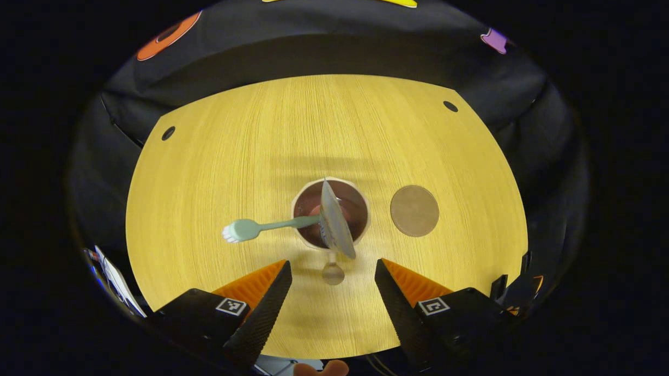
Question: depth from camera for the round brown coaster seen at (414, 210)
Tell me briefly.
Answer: Estimated at 254 millimetres.

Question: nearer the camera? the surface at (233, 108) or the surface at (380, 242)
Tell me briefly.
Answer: The surface at (380, 242).

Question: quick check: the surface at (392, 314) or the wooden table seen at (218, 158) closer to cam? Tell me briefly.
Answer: Closer: the surface at (392, 314)

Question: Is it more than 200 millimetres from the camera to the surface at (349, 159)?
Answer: yes

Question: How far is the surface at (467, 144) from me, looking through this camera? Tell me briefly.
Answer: 318 millimetres or so.

